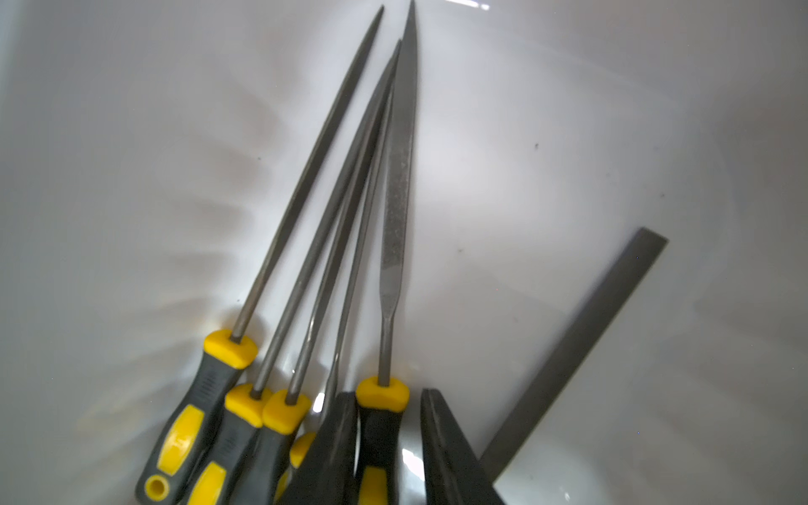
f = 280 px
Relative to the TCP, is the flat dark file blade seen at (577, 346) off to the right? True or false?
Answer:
True
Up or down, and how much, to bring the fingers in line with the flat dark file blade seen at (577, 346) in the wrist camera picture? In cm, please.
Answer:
Up by 2.4 cm
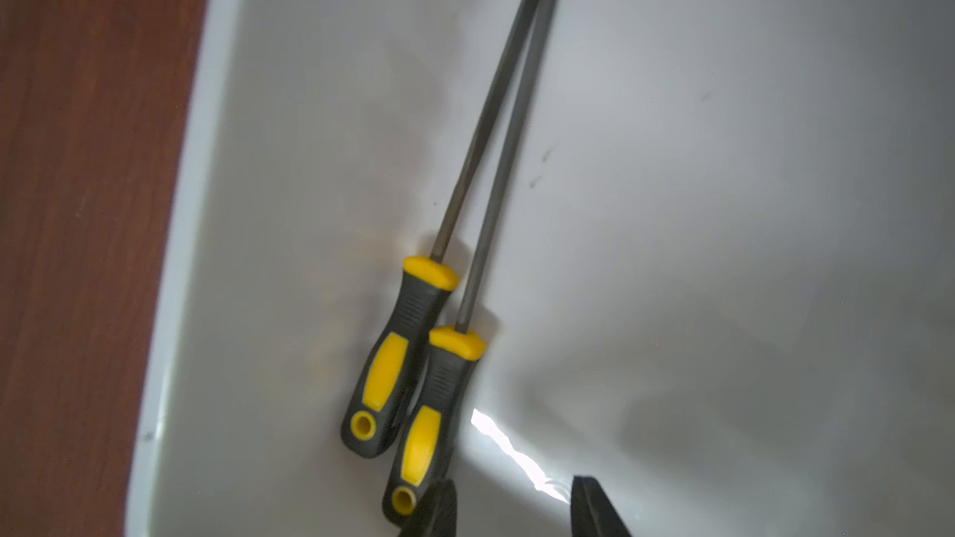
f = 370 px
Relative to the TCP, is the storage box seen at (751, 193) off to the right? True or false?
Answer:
True
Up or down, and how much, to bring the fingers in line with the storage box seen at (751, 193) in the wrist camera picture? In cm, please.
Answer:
Up by 6.5 cm
